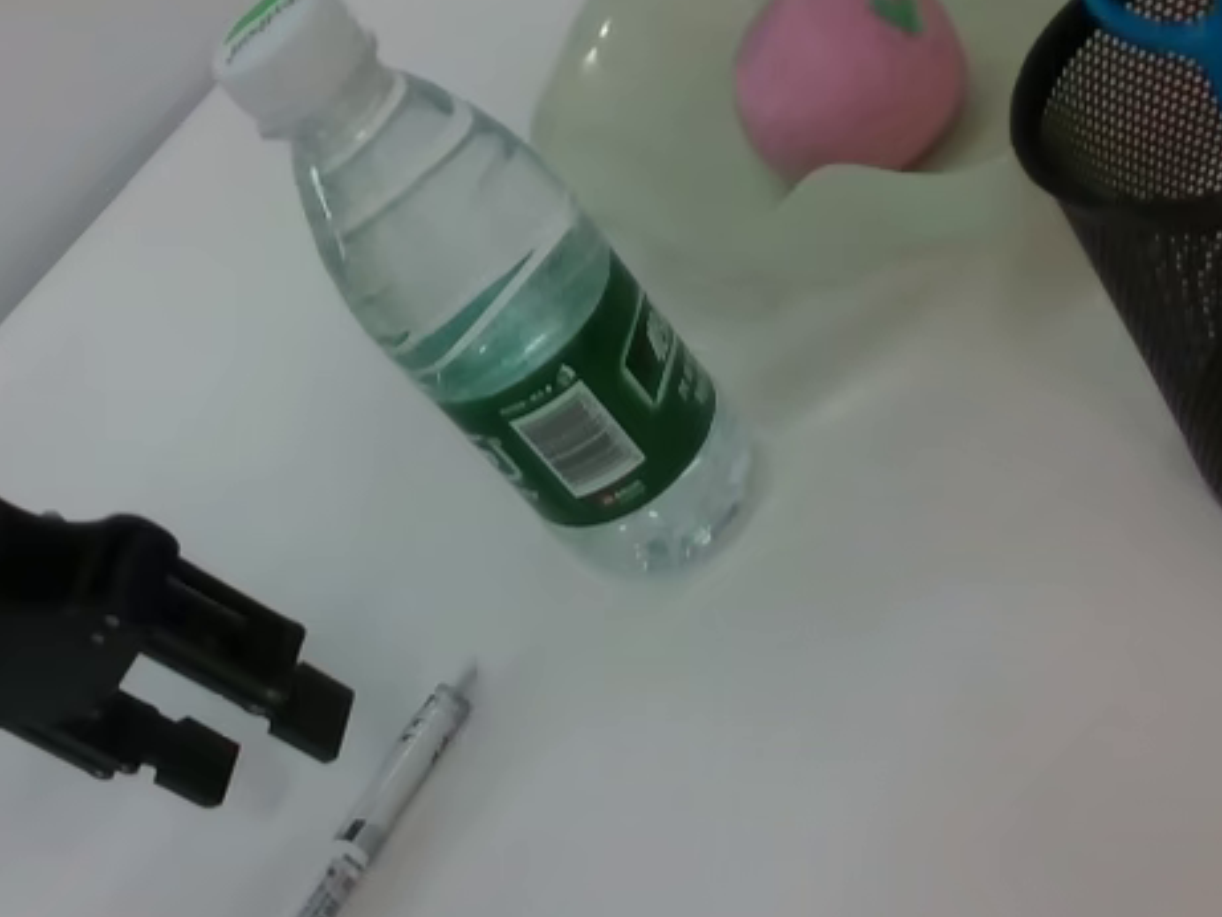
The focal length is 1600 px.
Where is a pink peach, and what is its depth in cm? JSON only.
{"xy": [852, 64], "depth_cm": 44.5}
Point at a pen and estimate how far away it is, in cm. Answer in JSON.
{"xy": [343, 865], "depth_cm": 42.6}
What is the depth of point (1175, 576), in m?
0.337
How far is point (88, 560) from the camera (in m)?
0.392
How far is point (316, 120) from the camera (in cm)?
35.0
